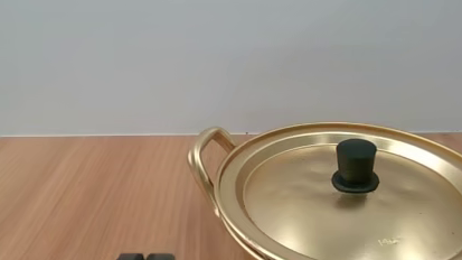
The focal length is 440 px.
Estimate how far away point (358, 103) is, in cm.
46.3
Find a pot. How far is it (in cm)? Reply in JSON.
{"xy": [363, 225], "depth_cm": 23.2}
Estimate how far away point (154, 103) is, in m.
0.49
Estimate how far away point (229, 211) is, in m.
0.25
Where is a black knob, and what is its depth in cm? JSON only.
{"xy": [356, 177], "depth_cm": 25.5}
